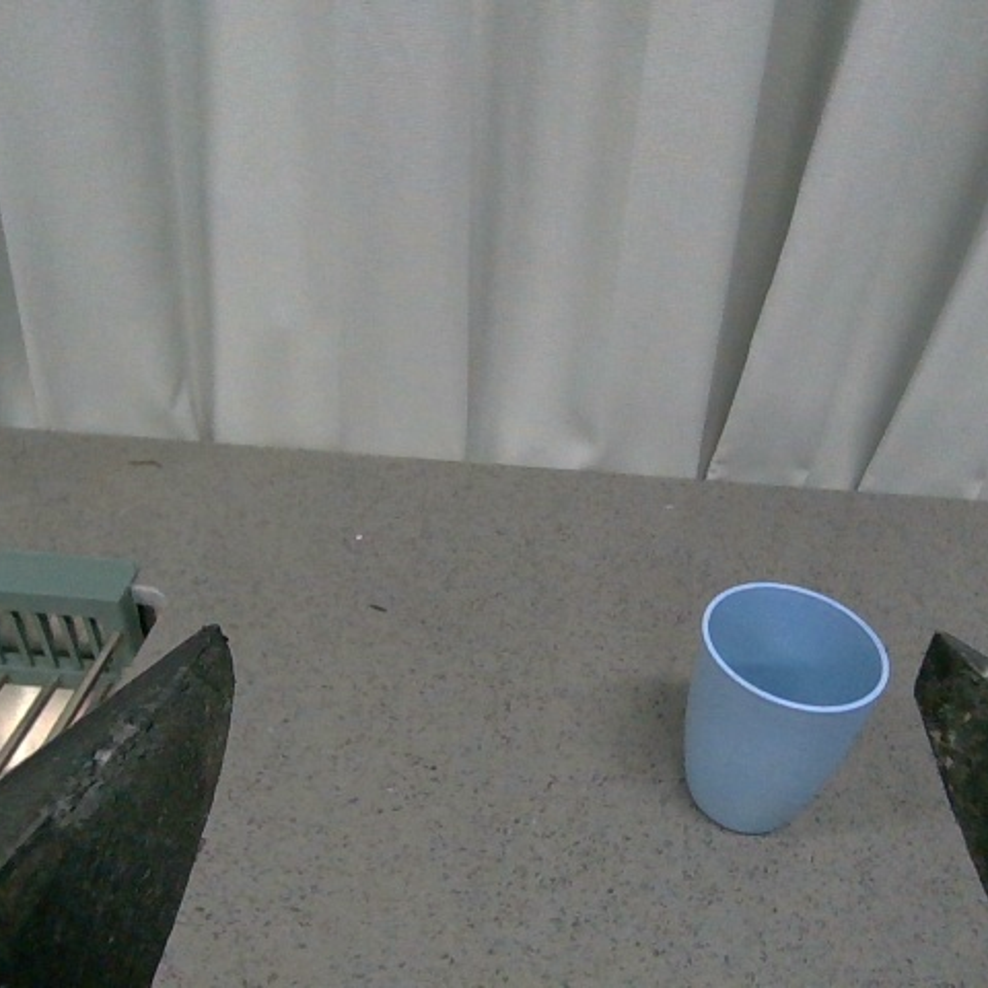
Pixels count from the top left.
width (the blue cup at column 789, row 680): 71 millimeters
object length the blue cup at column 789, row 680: 117 millimeters
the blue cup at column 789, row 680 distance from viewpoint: 401 millimeters
